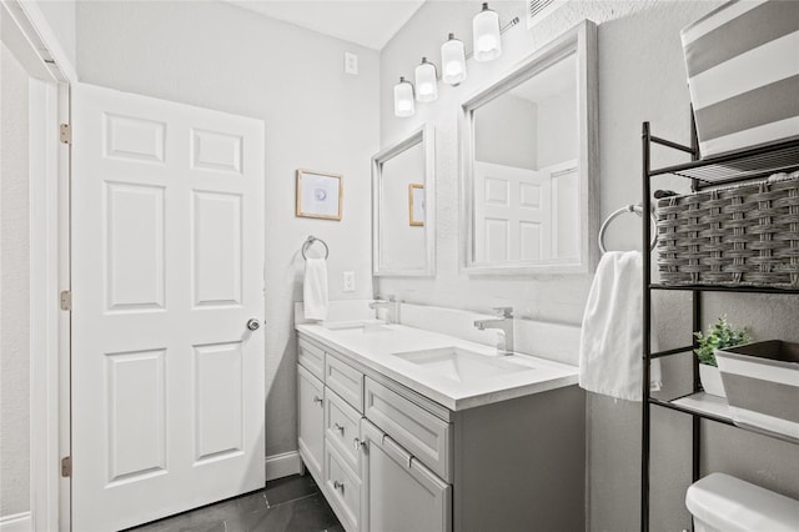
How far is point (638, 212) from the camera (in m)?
1.08
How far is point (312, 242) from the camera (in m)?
2.34
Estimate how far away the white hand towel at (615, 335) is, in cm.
103.2
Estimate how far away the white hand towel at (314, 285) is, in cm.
225.0
